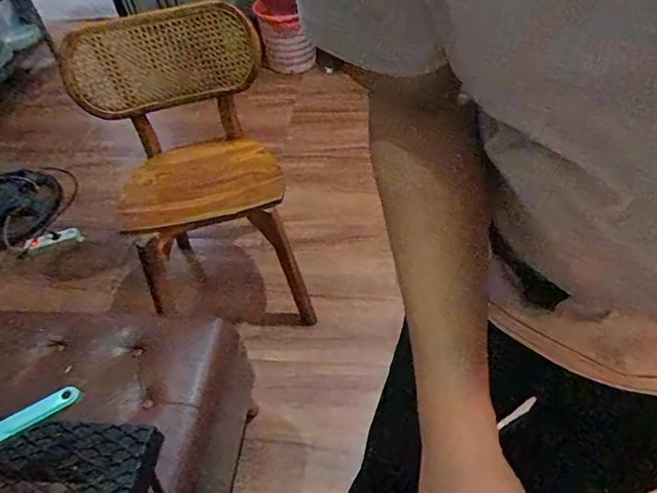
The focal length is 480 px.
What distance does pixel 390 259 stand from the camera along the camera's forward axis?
5.335 feet

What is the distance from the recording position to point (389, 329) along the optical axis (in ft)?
4.773

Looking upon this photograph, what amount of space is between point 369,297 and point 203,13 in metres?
0.926

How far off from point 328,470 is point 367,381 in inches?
10.13

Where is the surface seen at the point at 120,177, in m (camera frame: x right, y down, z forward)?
(-0.737, -0.243, 1.706)

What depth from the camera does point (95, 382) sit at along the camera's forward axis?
0.967 m

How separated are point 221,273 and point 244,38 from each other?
720 mm

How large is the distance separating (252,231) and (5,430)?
1262mm

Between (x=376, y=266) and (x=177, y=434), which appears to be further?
(x=376, y=266)

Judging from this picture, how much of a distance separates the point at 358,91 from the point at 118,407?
5.968ft

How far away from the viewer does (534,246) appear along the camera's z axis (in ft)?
1.160

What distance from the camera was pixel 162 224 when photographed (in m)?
1.193

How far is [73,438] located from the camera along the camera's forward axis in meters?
0.559

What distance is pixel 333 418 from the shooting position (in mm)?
1289

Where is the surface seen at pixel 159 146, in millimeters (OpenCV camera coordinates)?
(-506, -301, 1440)

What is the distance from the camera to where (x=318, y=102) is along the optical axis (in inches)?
85.25

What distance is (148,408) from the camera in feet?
2.998

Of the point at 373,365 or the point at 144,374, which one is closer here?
the point at 144,374

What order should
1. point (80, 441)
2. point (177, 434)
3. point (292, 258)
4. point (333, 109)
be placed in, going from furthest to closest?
point (333, 109)
point (292, 258)
point (177, 434)
point (80, 441)

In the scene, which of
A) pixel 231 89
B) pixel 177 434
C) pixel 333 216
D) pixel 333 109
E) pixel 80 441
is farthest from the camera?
pixel 333 109

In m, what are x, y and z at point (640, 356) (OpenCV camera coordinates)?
(0.238, 0.083, 0.360)

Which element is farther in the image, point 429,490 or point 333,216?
point 333,216

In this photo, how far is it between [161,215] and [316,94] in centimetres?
122.4
